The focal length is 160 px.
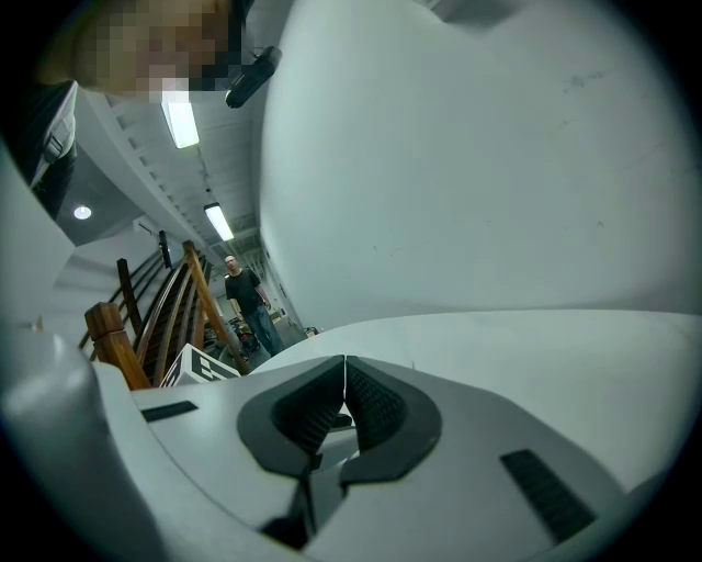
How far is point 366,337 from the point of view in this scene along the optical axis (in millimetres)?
448

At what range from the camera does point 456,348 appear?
245 millimetres

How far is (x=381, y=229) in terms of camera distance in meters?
0.466

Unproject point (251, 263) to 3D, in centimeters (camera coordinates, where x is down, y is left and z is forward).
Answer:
(-35.1, 262.7, 403.9)

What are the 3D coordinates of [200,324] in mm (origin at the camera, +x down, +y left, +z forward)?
(619, 1967, 1691)

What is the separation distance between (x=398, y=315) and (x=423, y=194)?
387 millimetres

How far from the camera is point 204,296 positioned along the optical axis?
207.4 cm

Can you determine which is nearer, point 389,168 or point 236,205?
point 389,168

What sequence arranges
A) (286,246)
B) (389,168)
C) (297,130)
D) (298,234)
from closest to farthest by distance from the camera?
(389,168), (297,130), (298,234), (286,246)

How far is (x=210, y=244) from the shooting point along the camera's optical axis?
8.977 feet

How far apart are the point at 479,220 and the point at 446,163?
0.122 m

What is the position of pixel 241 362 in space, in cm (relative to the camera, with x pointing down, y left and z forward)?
(134.1, 169.7, 215.8)

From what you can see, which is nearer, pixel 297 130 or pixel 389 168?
pixel 389 168

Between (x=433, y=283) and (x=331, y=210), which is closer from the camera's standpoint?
(x=433, y=283)

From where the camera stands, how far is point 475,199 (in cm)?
23.7

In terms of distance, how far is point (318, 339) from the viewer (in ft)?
1.918

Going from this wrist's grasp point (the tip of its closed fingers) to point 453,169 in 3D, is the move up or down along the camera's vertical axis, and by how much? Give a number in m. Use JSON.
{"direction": "up", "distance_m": 0.250}

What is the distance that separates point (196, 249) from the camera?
2445 mm

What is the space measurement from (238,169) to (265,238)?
46.26 inches

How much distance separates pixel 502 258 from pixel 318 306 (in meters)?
1.313

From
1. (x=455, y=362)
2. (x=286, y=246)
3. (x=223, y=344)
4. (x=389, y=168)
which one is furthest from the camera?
(x=223, y=344)

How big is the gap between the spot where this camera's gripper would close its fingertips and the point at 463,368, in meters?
0.214

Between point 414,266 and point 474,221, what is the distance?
190 mm

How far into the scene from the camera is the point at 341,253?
70.6cm

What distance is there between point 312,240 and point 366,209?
1.734 ft

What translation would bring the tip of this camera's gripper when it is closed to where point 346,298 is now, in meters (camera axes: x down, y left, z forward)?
(0.056, 0.016, 0.751)

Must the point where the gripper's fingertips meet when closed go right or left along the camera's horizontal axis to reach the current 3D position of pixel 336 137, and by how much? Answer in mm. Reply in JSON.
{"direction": "left", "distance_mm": 38}
